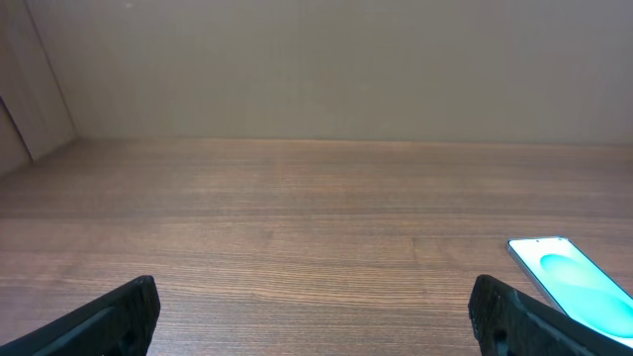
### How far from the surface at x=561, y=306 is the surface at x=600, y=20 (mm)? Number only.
484

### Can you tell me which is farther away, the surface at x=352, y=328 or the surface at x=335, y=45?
surface at x=335, y=45

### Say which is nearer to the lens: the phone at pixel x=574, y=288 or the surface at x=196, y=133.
phone at pixel x=574, y=288

